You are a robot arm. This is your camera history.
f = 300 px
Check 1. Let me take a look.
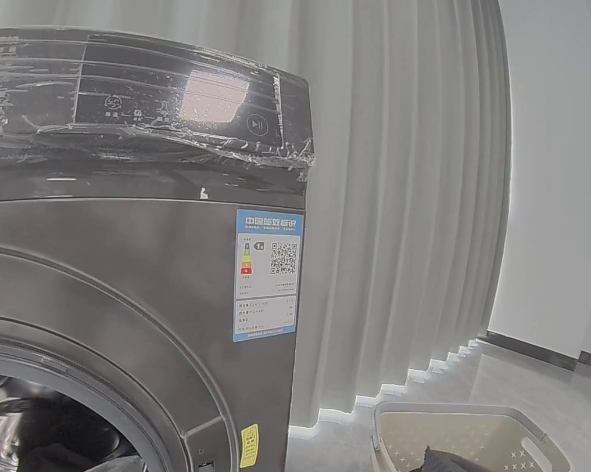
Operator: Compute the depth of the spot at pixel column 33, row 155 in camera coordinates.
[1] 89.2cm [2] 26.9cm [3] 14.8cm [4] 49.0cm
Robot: [3] 14.8cm
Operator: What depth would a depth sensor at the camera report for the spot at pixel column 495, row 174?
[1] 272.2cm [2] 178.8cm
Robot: [2] 178.8cm
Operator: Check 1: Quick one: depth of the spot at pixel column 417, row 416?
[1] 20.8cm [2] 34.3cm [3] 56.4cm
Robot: [3] 56.4cm
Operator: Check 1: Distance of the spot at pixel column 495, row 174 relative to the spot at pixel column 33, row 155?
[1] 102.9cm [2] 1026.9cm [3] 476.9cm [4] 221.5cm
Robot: [4] 221.5cm
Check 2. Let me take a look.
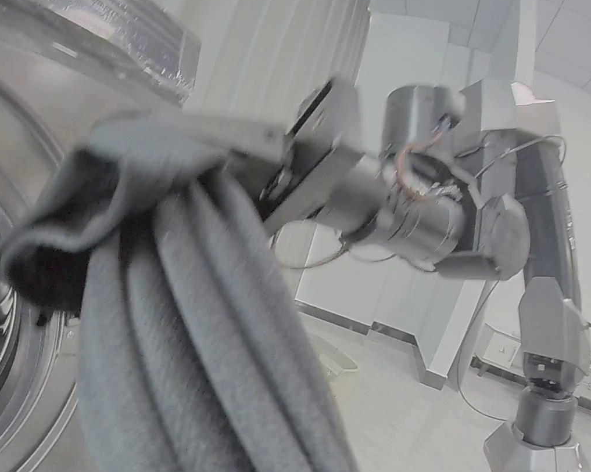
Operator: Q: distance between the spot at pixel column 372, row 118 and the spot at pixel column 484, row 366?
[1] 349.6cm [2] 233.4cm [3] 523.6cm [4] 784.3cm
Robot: [2] 233.4cm
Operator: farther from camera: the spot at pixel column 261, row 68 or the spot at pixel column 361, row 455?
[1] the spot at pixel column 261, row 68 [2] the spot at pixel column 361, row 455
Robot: [1] the spot at pixel column 261, row 68
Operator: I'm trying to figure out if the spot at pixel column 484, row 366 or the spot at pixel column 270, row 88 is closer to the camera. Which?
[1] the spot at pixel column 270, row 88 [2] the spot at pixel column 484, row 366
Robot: [1] the spot at pixel column 270, row 88
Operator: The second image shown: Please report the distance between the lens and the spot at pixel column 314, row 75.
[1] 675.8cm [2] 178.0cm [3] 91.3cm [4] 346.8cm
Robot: [2] 178.0cm
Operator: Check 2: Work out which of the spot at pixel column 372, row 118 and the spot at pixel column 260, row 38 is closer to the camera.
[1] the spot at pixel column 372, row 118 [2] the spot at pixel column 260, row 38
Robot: [2] the spot at pixel column 260, row 38
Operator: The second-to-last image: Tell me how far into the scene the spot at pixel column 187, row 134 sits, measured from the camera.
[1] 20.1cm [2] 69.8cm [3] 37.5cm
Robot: [1] 20.1cm
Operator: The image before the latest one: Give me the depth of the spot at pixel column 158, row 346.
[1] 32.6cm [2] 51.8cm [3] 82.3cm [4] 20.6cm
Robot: [4] 20.6cm
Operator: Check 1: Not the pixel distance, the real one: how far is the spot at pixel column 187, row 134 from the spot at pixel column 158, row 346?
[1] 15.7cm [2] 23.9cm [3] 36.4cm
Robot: [1] 15.7cm
